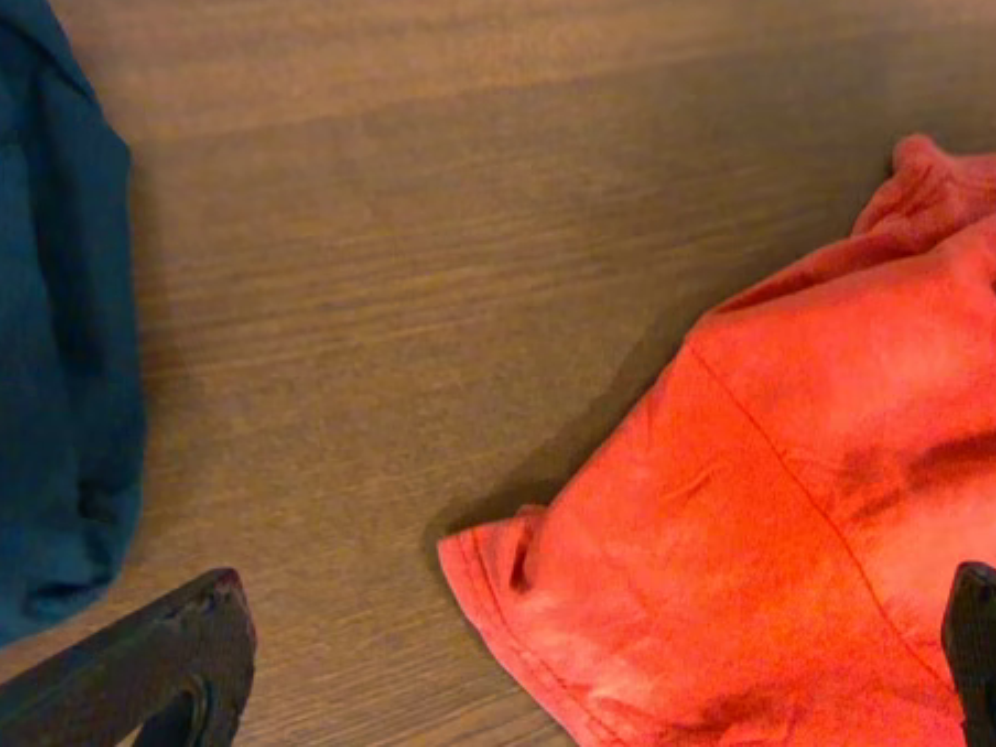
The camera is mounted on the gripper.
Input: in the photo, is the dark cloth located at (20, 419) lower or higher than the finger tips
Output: Higher.
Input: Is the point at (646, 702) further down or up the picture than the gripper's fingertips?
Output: Down.
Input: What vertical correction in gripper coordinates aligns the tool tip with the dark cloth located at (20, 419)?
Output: Down 4.1 cm.
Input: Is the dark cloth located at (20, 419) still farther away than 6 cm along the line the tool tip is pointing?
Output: Yes.
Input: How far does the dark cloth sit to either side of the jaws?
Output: Left 17.6 cm.
